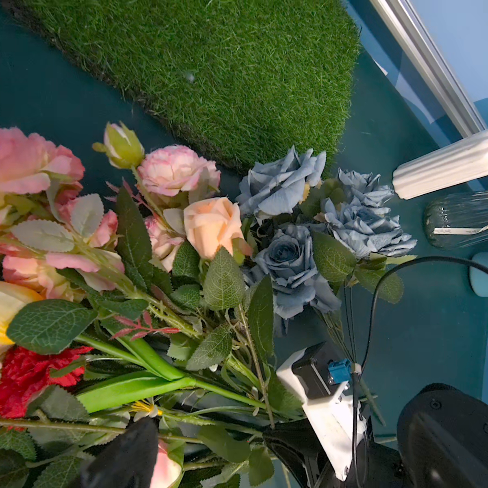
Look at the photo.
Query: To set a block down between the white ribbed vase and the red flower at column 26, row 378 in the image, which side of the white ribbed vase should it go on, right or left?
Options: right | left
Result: left
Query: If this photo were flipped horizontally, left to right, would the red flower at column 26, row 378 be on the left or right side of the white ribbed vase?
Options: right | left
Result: right
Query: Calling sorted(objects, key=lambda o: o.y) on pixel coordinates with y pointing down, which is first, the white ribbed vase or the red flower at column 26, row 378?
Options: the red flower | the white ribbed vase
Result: the white ribbed vase
